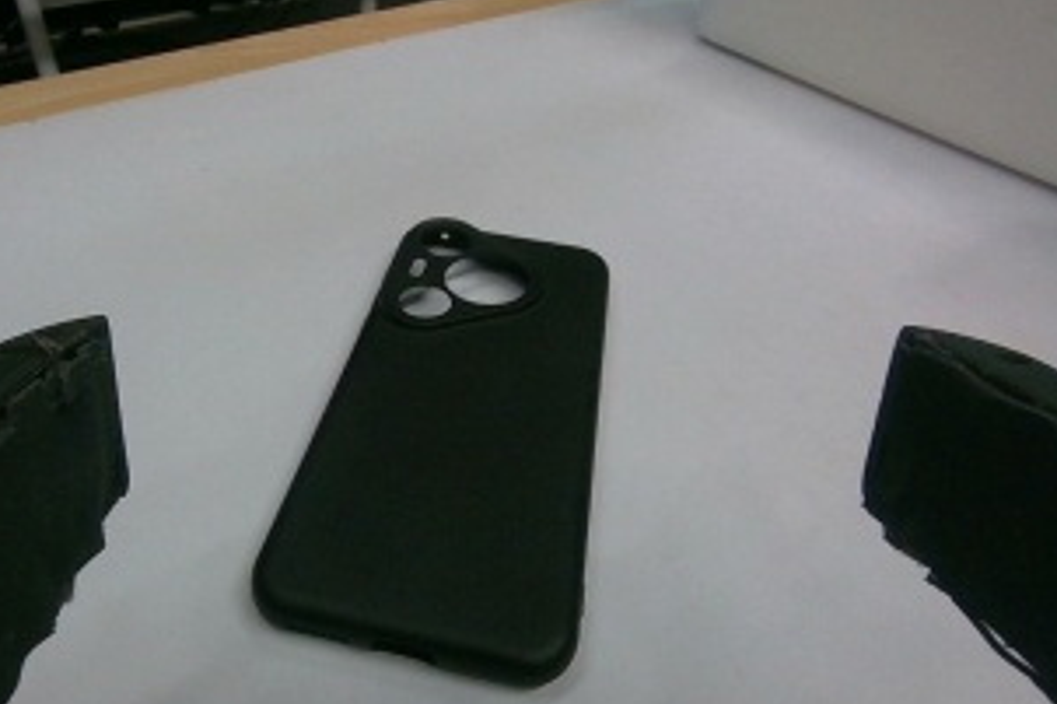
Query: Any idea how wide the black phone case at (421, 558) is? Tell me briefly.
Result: The real width of the black phone case at (421, 558) is roughly 2.9 in.
